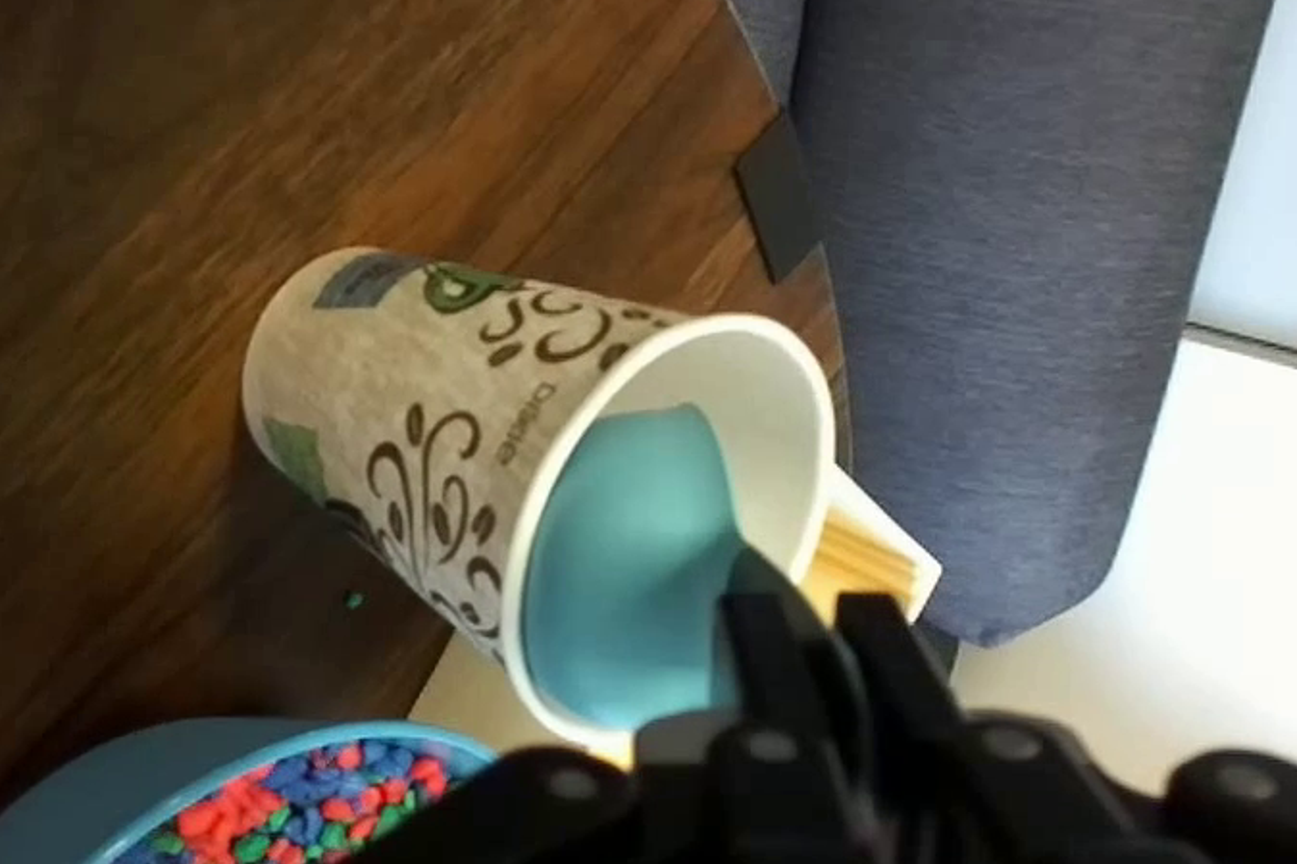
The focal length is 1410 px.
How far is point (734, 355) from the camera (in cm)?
26.6
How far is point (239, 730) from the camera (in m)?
0.305
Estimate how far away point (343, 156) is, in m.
0.321
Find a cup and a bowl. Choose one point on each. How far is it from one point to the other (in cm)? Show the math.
Cup: at (435, 372), depth ~ 26.5 cm
Bowl: at (85, 828), depth ~ 27.5 cm
Gap in the image plane ~ 11.2 cm
Depth gap = 27.5 - 26.5 = 1.0 cm
Total distance = sqrt(gap in the image plane**2 + depth gap**2) = sqrt(11.2**2 + 1.0**2) = 11.2 cm
